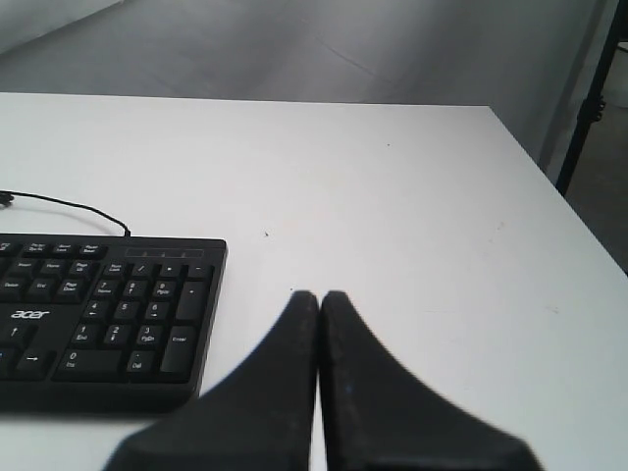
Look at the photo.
Is it the keyboard at x=108, y=319 or the surface at x=183, y=135 that's farther from the camera?
surface at x=183, y=135
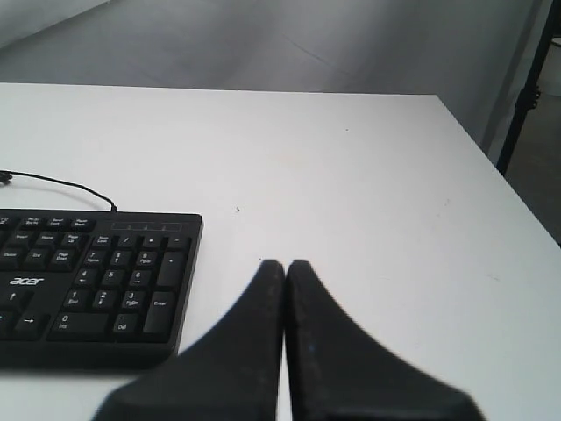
Is it the dark stand leg at x=526, y=87 or the surface at x=331, y=264 that's farther from the camera?
dark stand leg at x=526, y=87
